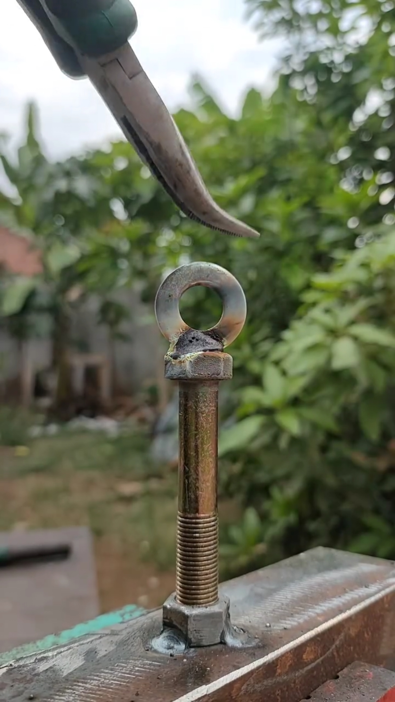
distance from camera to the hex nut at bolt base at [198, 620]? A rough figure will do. Around 26 cm.
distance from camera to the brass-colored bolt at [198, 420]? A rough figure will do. Around 26 cm.
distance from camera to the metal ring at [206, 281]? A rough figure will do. Around 27 cm.
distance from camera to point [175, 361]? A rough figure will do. Around 26 cm.
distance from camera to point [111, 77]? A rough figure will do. Around 24 cm.
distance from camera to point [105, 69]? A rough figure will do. Around 24 cm.
